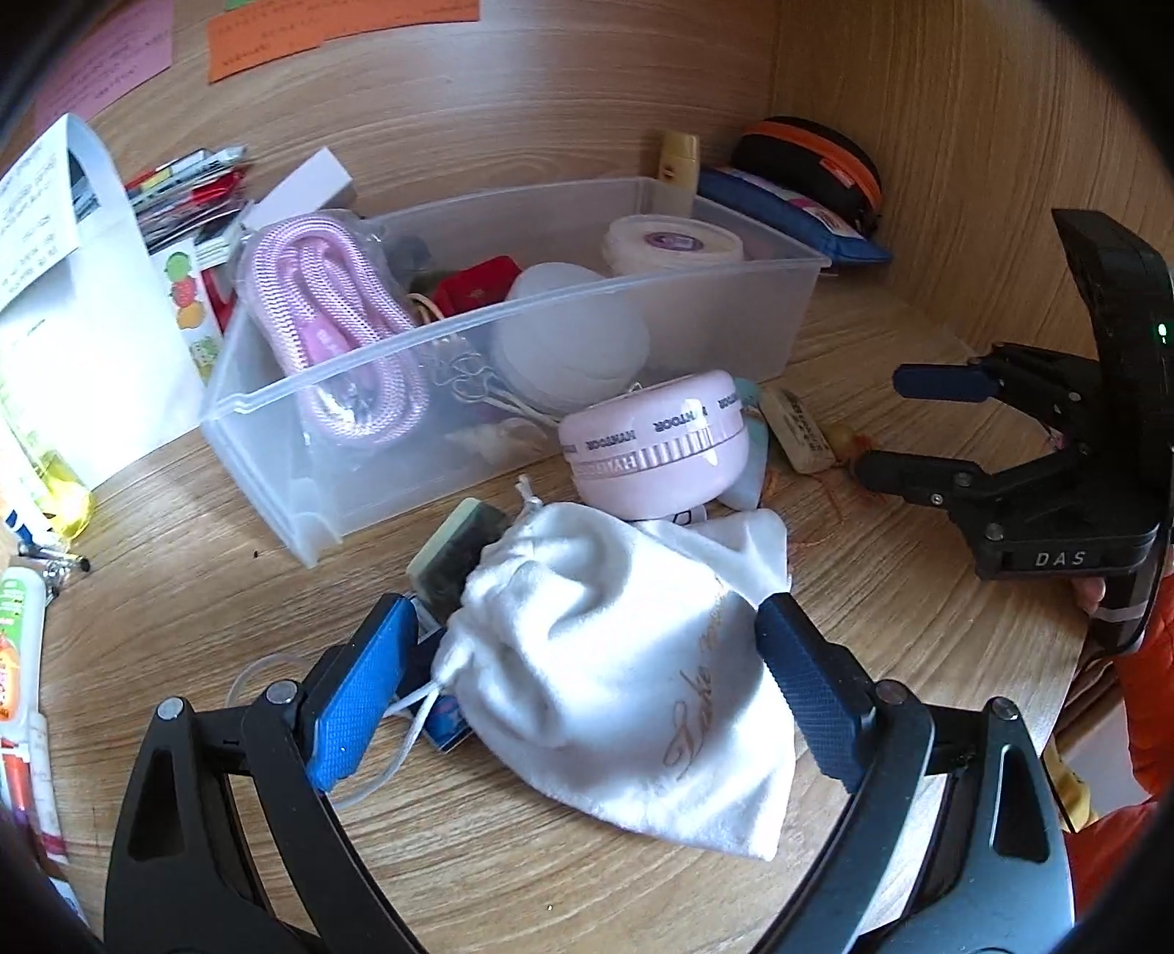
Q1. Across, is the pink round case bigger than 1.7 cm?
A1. Yes

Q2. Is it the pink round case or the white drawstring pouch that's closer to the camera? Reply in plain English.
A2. Comparing the pink round case and the white drawstring pouch, the smaller distance from the camera belongs to the white drawstring pouch.

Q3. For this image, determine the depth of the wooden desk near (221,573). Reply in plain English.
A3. Relative to the camera, the wooden desk sits at a depth of 14.2 cm.

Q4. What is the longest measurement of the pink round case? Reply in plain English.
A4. The actual length of the pink round case is close to 5.6 cm.

